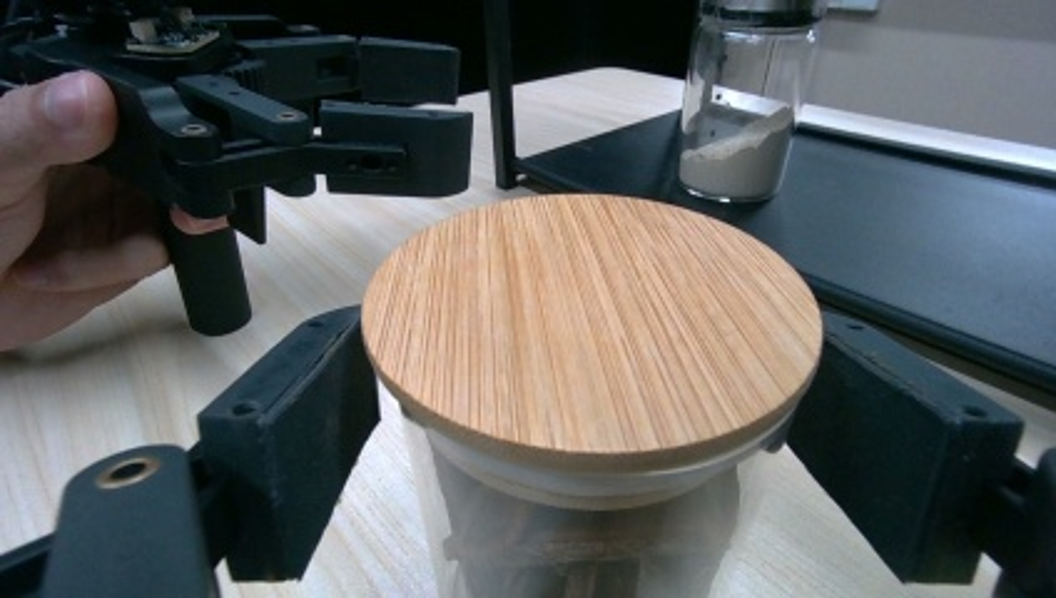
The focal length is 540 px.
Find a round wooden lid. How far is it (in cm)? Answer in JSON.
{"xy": [591, 330], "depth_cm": 7.4}
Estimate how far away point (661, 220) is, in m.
0.085
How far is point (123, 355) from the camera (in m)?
0.210
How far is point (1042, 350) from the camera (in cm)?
18.8
